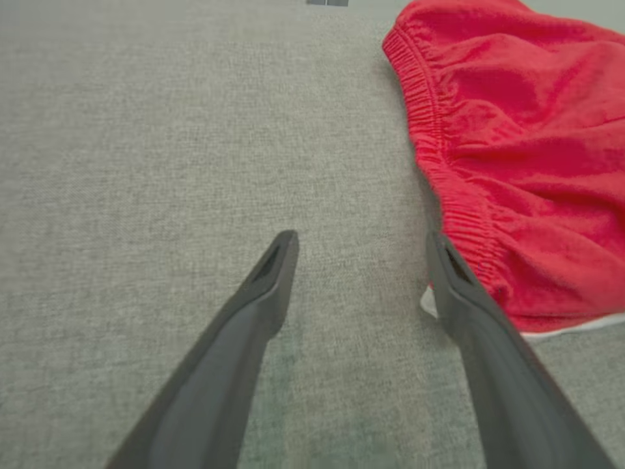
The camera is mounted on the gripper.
[INFO] the spot at pixel (193, 268) depth: 126 mm
[INFO] the spot at pixel (231, 268) depth: 126 mm
[INFO] the spot at pixel (581, 376) depth: 109 mm
[INFO] the spot at pixel (116, 387) depth: 107 mm
[INFO] the spot at pixel (301, 363) depth: 111 mm
[INFO] the spot at pixel (432, 139) depth: 158 mm
